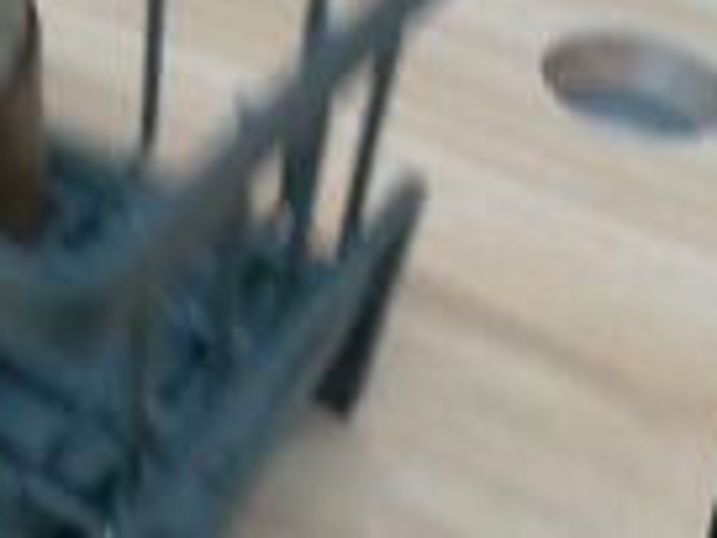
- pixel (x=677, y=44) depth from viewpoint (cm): 34.5
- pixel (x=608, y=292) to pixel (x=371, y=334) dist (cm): 7.7
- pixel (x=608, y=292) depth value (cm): 26.3
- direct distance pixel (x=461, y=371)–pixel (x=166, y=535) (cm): 8.8
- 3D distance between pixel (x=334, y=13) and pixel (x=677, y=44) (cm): 9.3
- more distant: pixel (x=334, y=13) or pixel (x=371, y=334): pixel (x=334, y=13)
